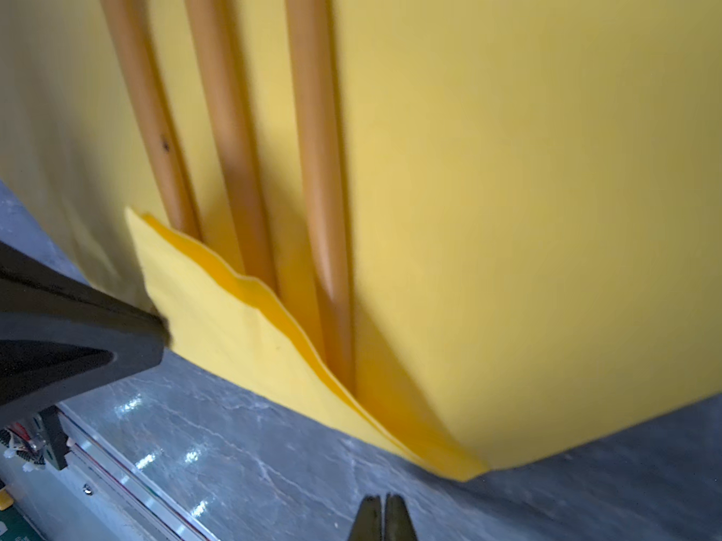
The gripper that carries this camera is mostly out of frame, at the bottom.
What is the distance that the fingertips are from the yellow paper at x=620, y=186? Round it.
0.09 metres.

